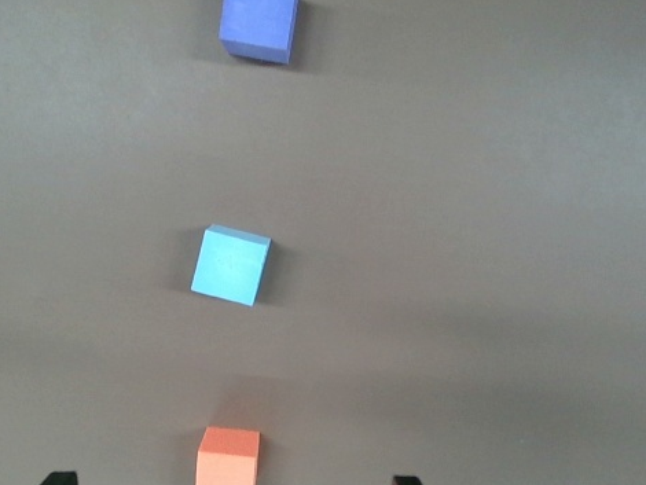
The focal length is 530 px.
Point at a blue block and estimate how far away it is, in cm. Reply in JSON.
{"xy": [232, 265], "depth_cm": 49.9}
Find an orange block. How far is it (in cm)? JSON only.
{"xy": [228, 469], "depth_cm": 54.5}
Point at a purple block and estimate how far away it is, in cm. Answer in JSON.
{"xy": [260, 13], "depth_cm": 45.2}
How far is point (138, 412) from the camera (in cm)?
59.9
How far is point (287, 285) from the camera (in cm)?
56.2
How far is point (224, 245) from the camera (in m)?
0.495
